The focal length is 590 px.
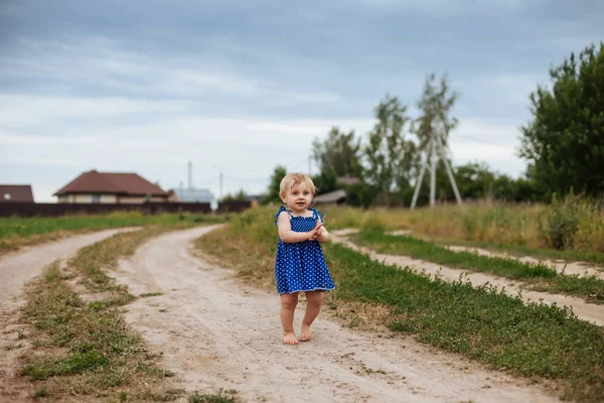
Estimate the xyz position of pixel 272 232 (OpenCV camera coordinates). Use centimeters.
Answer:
(-75, 78, 1506)

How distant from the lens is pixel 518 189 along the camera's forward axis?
40.3 meters

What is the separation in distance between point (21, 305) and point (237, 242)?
952cm

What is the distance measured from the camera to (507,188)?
4050 centimetres

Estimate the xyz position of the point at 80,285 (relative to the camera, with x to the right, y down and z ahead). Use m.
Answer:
(-3.39, 1.28, 9.05)

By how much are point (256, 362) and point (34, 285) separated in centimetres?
535

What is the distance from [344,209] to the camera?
30.9m

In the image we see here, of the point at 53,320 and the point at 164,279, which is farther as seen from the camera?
the point at 164,279

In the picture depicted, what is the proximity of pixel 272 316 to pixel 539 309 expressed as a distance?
2.96 metres

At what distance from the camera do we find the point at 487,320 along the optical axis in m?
6.01

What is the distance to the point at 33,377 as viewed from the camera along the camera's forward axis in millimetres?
4367

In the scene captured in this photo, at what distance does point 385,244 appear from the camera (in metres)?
15.6

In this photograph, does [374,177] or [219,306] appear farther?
[374,177]

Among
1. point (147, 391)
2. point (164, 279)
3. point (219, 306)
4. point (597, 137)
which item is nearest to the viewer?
point (147, 391)

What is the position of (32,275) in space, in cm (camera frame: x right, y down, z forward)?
(-456, 125, 1005)

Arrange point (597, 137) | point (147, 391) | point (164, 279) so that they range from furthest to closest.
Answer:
point (597, 137)
point (164, 279)
point (147, 391)

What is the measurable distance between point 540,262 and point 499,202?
36.2 ft

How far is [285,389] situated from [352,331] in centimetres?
205

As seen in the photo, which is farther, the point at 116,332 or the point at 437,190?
the point at 437,190

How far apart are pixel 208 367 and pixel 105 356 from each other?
0.87m

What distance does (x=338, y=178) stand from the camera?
73.9 m

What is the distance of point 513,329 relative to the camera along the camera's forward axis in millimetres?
5590

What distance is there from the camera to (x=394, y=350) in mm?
5375
